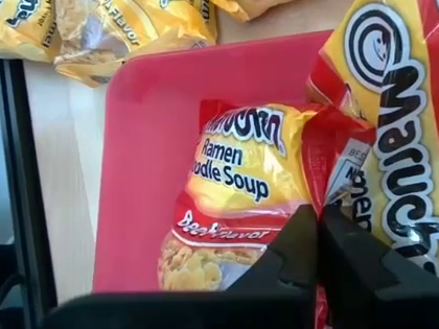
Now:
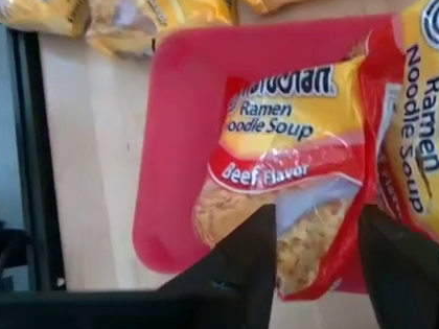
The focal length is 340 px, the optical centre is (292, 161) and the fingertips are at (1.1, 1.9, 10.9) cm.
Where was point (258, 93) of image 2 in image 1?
[218, 131]
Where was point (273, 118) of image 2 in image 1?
[228, 167]
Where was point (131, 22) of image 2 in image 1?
[98, 45]
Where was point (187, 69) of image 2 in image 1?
[153, 97]
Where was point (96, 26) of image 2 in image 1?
[64, 52]
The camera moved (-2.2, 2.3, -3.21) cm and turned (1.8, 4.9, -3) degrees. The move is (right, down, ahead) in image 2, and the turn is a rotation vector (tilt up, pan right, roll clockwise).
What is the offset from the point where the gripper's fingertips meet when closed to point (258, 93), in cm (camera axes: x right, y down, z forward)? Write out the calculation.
Match in image 1: (218, 131)
Lens distortion: small
Corrected for the turn = (218, 131) rotated by (-1.8, -4.9, 3) degrees = (189, 137)
Disparity in x = 189 - 258 = -69 px
Pixels from centre = 189 - 292 = -103 px
Depth = (focal length * move right - pixels from centre * move ahead) / disparity = (340 * (-2.2) - (-103) * (-3.21)) / (-69) = (-748 - 330.63) / (-69) = -1078.63 / (-69) = 15.6 cm
Right of the camera = (x - centre x) * depth / focal length = (258 - 292) * 15.6 / 340 = -1.6 cm
Down from the camera = (y - centre y) * depth / focal length = (93 - 161) * 15.6 / 340 = -3.1 cm
From the fingertips = (right, down, depth) - fingertips = (-1.6, -3.1, 15.6) - (1.1, 1.9, 10.9) = (-2.7, -5.0, 4.7) cm
Between the fingers? no
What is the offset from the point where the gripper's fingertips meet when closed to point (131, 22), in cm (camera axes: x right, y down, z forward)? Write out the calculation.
Match in image 1: (98, 45)
Lens distortion: small
Corrected for the turn = (98, 45) rotated by (-1.8, -4.9, 3) degrees = (66, 40)
Disparity in x = 66 - 131 = -65 px
Pixels from centre = 66 - 292 = -226 px
Depth = (focal length * move right - pixels from centre * move ahead) / disparity = (340 * (-2.2) - (-226) * (-3.21)) / (-65) = (-748 - 725.46) / (-65) = -1473.46 / (-65) = 22.7 cm
Right of the camera ~ -10.8 cm
Down from the camera ~ -9.4 cm
From the fingertips = (right, down, depth) - fingertips = (-10.8, -9.4, 22.7) - (1.1, 1.9, 10.9) = (-11.9, -11.3, 11.8) cm
Between the fingers? no
